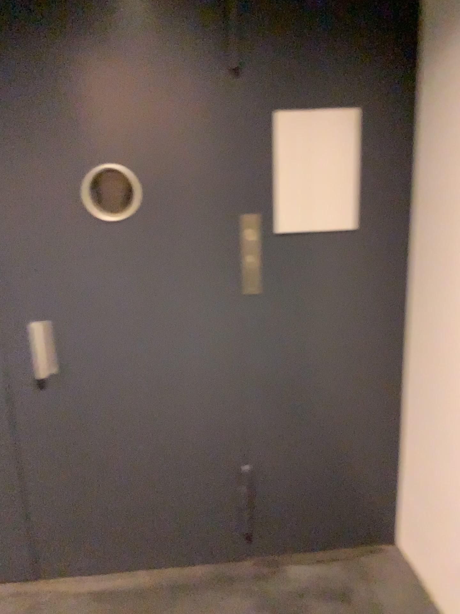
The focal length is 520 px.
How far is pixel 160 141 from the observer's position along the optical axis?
5.86ft

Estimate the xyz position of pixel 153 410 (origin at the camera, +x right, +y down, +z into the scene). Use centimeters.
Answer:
(-29, 43, 202)

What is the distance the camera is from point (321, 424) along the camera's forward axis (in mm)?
2111

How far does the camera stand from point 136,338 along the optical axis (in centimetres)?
194

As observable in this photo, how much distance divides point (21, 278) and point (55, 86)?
66 cm

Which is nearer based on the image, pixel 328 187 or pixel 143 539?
pixel 328 187

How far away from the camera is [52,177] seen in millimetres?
1782

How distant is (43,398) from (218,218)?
947 millimetres

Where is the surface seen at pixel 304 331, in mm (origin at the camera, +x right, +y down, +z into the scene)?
(291, 119, 1998)

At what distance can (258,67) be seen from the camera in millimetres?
1776

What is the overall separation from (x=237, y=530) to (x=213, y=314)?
933mm

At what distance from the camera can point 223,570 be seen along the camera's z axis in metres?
2.17

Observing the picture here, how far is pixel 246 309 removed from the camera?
1956mm

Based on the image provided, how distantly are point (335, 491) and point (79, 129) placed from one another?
176 cm

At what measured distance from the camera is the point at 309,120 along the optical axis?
1.83 m

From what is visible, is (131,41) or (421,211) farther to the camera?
(421,211)

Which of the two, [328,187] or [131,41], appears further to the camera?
[328,187]

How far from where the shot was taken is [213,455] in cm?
210

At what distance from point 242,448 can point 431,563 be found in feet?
2.66

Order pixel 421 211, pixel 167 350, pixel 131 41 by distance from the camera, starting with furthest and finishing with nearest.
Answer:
pixel 167 350 → pixel 421 211 → pixel 131 41

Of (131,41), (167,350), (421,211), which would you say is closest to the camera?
(131,41)

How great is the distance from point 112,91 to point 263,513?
173 cm

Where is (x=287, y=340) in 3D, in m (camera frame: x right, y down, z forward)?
(0.23, 0.16, 2.00)
